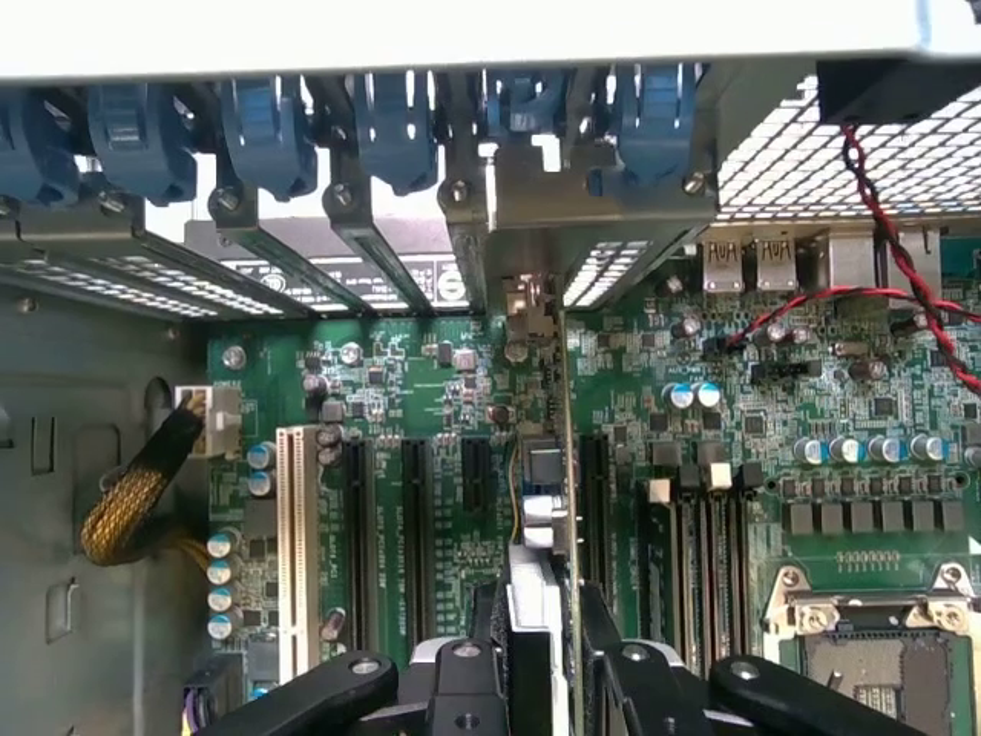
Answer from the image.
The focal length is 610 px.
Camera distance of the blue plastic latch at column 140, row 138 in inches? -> ~3.6 inches
